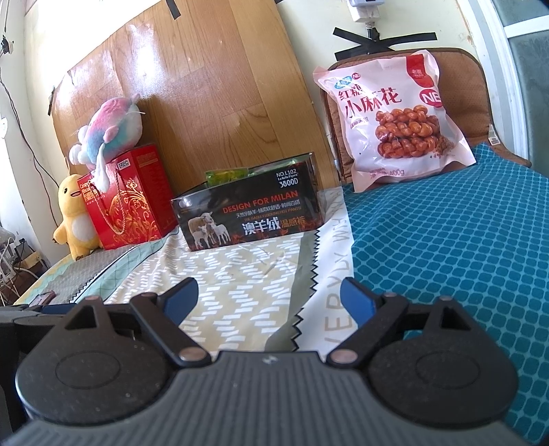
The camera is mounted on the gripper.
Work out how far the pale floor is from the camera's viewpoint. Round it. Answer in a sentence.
I don't see the pale floor anywhere in the frame.
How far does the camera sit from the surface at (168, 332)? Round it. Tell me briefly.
Somewhere near 7 centimetres.
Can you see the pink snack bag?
yes
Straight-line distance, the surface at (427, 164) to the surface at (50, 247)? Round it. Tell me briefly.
Around 104 centimetres.
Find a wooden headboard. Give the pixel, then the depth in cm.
(213, 103), 47 centimetres
